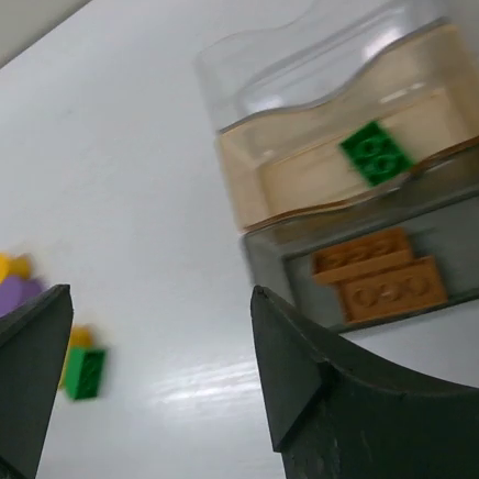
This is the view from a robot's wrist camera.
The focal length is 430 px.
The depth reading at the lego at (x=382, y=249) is 29.2 centimeters.
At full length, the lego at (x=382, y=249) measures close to 6.4 centimeters.
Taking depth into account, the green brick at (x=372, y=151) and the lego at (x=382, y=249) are 7.3 centimeters apart.
